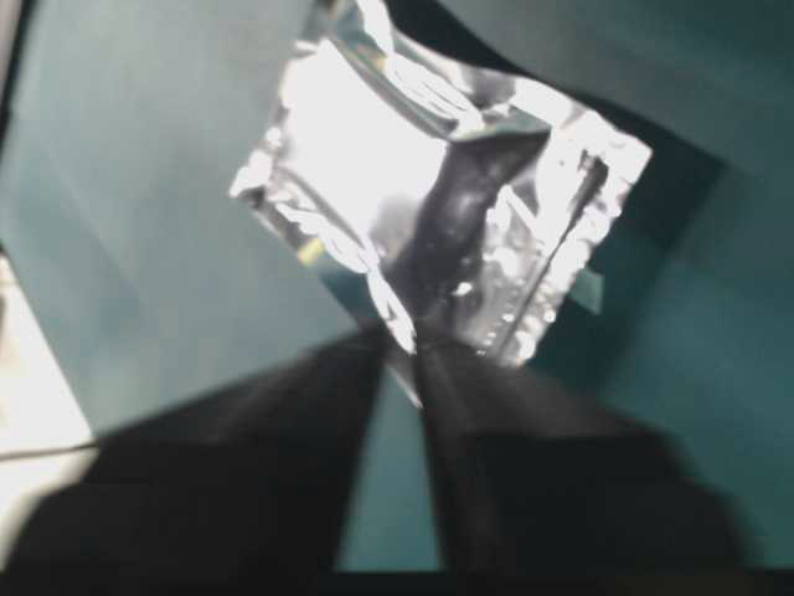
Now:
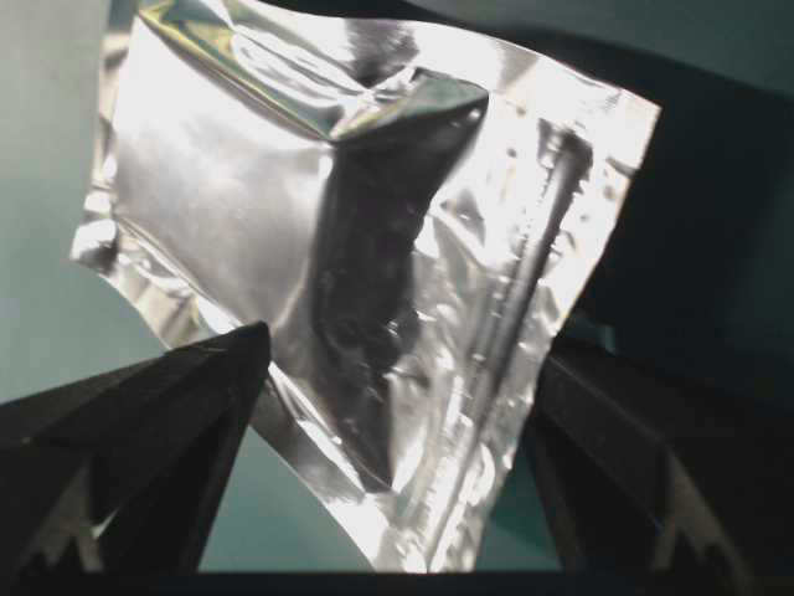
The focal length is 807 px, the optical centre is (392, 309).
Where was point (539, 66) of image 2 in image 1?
[586, 116]
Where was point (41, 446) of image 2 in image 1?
on the gripper
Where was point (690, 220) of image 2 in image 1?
[654, 214]
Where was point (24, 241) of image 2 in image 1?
[179, 175]
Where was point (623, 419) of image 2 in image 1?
on the gripper
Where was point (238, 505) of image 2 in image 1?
hidden
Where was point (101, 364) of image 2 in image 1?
[229, 274]
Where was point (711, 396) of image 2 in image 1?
on the gripper
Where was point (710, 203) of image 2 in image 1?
[666, 205]
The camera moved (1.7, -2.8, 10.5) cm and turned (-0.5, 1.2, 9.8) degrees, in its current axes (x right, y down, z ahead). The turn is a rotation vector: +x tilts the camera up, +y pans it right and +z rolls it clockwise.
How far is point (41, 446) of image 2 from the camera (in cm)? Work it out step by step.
Match in image 1: it moves with the camera, so can't triangulate
Depth by eye ≈ 9.1 cm
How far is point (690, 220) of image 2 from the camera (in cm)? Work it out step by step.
Match in image 1: (654, 214)
Lens distortion: small
Without the rotation = (654, 214) rotated by (0.5, -1.2, -9.8) degrees = (615, 166)
Parallax in x = 615 − 690 = -75 px
Pixels from centre = 615 − 392 = 223 px
Depth = (focal length × move right − pixels from centre × move ahead) / parallax = (807 × 1.7 − 223 × 10.5) / (-75) = (1371.9 − 2341.5) / (-75) = -969.6 / (-75) = 12.9 cm
